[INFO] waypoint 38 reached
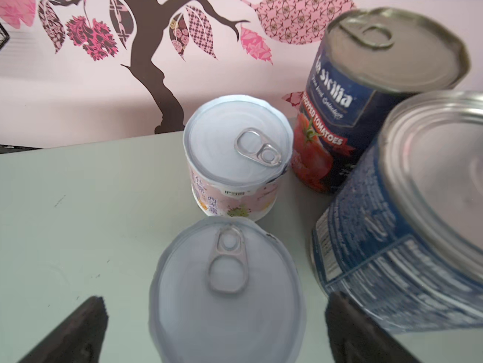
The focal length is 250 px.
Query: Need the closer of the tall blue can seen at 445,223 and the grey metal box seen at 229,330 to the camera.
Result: tall blue can
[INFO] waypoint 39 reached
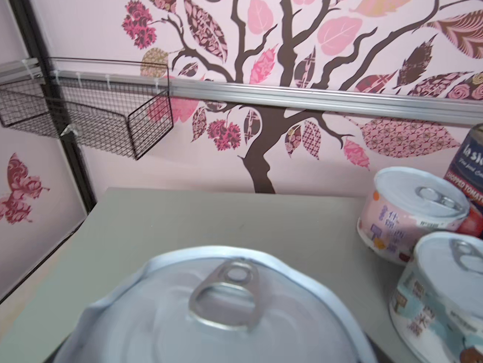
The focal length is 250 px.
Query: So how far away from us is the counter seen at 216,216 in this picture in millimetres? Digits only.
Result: 305
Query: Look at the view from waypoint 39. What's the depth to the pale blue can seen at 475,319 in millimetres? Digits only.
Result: 166
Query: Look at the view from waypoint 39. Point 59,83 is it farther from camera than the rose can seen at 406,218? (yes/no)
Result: Yes.
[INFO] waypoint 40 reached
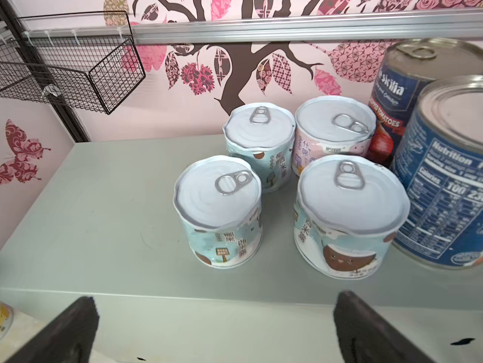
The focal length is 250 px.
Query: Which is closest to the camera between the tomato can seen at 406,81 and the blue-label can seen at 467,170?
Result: blue-label can
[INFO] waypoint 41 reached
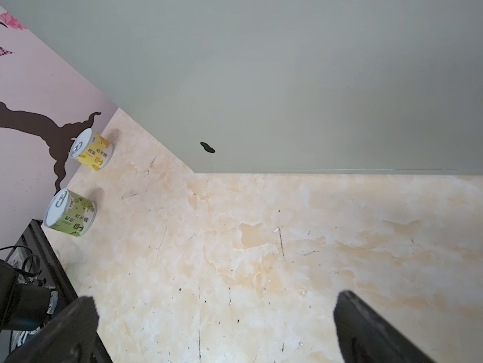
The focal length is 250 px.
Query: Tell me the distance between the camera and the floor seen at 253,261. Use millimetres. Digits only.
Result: 292
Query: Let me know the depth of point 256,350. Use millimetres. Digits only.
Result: 254
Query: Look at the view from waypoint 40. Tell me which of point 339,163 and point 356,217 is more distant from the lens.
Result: point 339,163
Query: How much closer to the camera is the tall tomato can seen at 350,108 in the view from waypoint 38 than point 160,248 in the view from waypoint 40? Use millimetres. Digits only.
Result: 97
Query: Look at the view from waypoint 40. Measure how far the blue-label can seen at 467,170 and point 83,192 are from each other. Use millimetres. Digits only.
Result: 359
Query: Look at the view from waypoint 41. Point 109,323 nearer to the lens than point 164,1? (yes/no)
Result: No.
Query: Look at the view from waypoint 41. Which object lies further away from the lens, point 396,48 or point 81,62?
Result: point 81,62
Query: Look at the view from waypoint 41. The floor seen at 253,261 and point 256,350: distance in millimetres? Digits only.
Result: 78
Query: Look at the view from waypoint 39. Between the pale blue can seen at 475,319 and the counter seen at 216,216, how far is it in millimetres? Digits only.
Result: 221
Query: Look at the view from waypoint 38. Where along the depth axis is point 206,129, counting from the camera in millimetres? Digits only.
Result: 171
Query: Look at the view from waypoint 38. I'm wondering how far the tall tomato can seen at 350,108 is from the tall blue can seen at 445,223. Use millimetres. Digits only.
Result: 75
